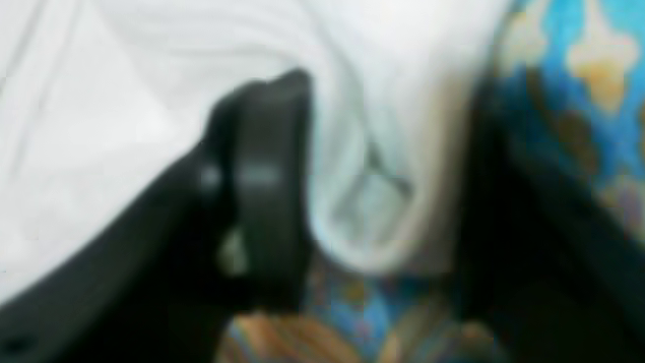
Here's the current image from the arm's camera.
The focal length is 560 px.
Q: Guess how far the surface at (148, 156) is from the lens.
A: It's about 13.9 centimetres away.
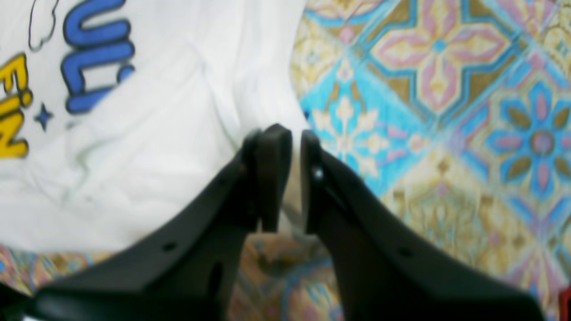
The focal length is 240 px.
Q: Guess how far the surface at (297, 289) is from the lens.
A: It's about 17.8 centimetres away.
